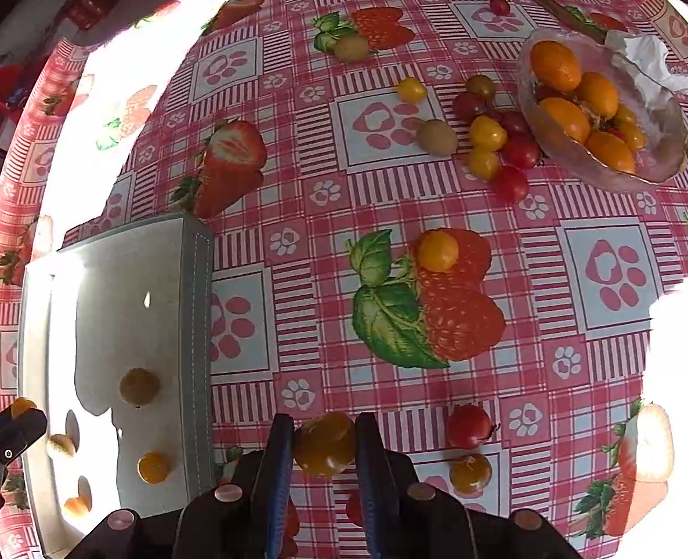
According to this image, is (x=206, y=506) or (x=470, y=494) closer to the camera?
(x=206, y=506)

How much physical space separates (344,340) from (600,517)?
0.199 metres

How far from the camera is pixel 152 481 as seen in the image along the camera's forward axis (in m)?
0.179

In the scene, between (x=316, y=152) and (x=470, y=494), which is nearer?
(x=470, y=494)

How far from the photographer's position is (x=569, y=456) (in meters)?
0.155

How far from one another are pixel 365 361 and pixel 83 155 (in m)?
0.375

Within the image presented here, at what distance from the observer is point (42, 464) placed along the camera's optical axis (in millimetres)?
209

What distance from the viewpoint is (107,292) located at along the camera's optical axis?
0.241m

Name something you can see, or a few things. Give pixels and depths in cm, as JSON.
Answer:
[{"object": "tray", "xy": [196, 346], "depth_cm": 19.4}, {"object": "pink strawberry-print tablecloth", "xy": [609, 276], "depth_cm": 17.5}, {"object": "yellow-orange tomato", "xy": [325, 443], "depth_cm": 10.4}]

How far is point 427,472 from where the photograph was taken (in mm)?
170

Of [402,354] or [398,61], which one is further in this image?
[398,61]

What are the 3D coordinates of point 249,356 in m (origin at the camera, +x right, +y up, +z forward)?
(-0.057, -0.046, 0.207)

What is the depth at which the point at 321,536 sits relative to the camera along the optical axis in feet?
0.559

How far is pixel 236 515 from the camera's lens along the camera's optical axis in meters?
0.063

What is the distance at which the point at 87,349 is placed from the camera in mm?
234

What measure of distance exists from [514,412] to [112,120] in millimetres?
452

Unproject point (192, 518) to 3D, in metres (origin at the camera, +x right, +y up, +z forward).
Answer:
(-0.032, -0.049, 0.058)

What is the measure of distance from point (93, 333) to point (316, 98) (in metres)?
0.255
